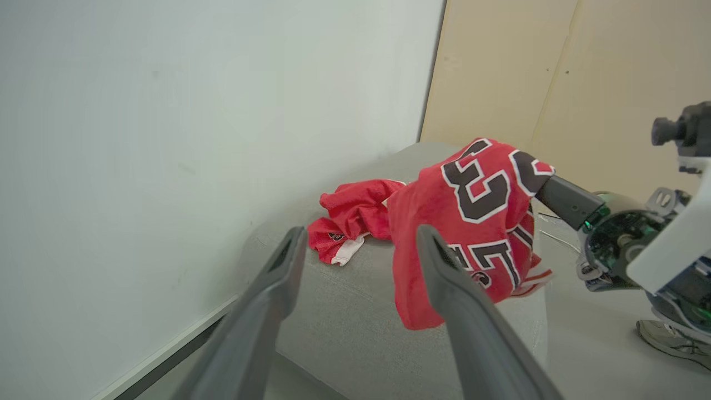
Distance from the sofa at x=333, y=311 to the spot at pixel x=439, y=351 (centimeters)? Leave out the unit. 17
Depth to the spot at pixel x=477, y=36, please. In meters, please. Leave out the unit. 1.32
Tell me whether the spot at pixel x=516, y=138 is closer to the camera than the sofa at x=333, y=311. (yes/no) no
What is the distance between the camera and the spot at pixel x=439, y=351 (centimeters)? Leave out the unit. 37
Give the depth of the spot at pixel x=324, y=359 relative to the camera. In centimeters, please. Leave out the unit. 47
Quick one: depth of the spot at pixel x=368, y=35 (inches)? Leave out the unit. 34
